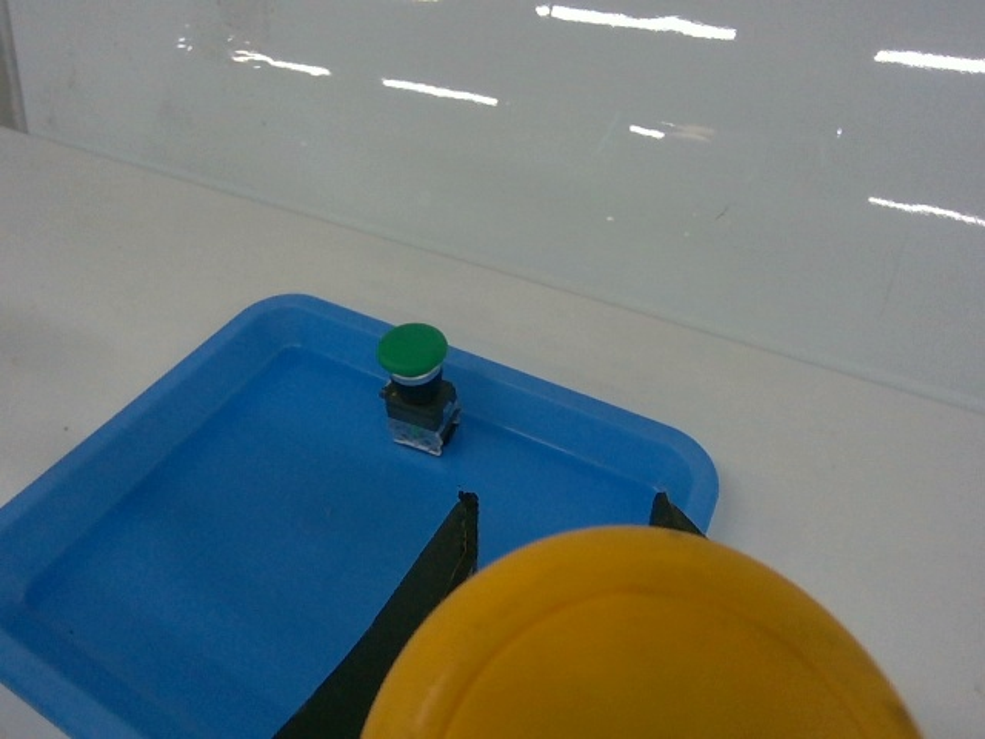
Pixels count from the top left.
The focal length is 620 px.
1. Can I get the width of the green button? A rough figure will do.
37 mm
2. Estimate the distance that separates the tray near (207, 555) and the green button near (411, 350). A rough figure will do.
156 mm
